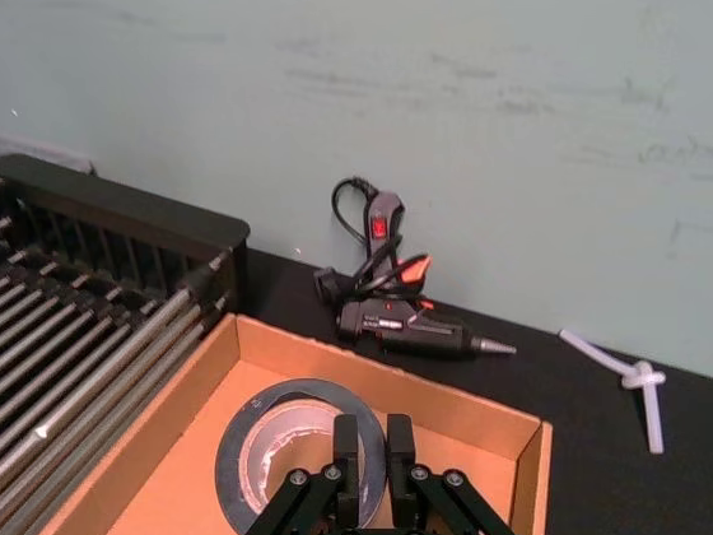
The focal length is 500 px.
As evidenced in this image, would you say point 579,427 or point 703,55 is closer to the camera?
point 703,55

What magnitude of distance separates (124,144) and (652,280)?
16.75 inches

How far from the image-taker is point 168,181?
17.22 inches

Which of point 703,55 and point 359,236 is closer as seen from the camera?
point 703,55

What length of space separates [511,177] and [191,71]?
0.787 ft

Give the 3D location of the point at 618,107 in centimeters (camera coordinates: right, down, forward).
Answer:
(14.5, -8.9, 27.7)

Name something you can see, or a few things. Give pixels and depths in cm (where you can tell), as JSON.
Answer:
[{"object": "cardboard floor", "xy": [178, 506], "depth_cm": 25.8}, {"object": "silver tape", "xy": [278, 440]}]

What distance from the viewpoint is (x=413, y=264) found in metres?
0.35

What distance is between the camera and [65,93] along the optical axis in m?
0.43

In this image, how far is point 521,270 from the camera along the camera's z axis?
0.36 meters

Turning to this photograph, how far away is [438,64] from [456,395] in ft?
0.64

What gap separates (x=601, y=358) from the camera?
1.166 feet

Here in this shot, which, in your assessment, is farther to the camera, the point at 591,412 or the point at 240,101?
the point at 240,101

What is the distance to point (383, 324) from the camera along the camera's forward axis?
34.4 centimetres

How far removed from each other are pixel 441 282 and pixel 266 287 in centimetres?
13.9

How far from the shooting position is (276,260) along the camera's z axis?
1.422 feet

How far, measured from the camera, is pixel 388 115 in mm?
328

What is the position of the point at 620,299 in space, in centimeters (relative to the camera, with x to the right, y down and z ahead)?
(18.2, 2.2, 34.4)
